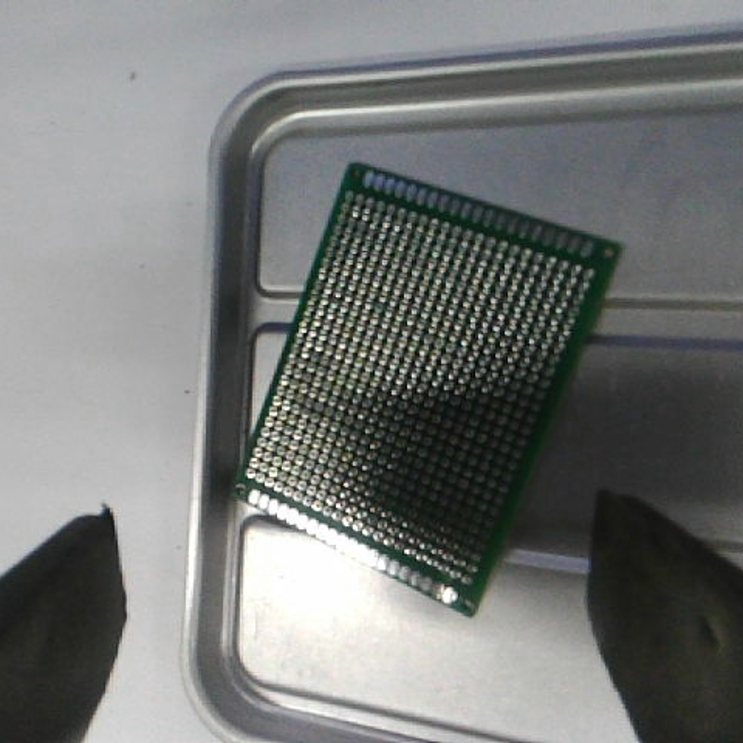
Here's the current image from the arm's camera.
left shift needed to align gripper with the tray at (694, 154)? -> no
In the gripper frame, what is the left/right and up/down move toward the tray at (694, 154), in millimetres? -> right 65 mm and up 55 mm
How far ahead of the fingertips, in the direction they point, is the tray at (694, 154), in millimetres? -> ~55 mm
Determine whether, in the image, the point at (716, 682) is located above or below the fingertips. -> below
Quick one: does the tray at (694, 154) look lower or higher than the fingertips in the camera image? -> higher
